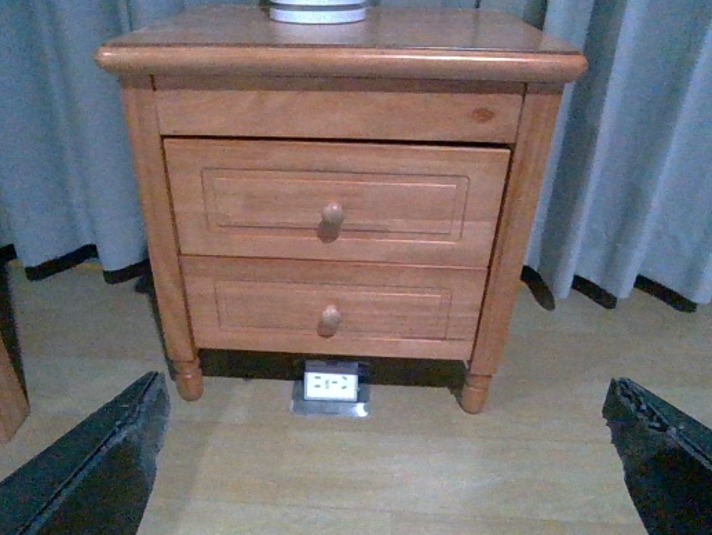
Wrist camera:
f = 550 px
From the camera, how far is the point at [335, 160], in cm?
57.7
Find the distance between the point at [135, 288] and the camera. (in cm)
104.7
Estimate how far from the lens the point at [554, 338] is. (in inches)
38.4
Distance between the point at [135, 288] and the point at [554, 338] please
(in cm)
78.3
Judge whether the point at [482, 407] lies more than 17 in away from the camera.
Yes.
